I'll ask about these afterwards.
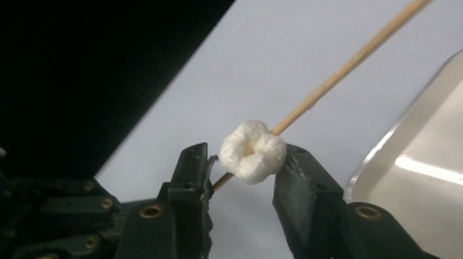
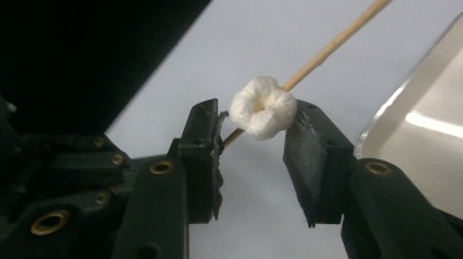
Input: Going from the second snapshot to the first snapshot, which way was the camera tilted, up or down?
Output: up
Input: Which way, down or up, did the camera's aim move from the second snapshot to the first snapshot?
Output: up
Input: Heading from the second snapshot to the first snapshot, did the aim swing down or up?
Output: up
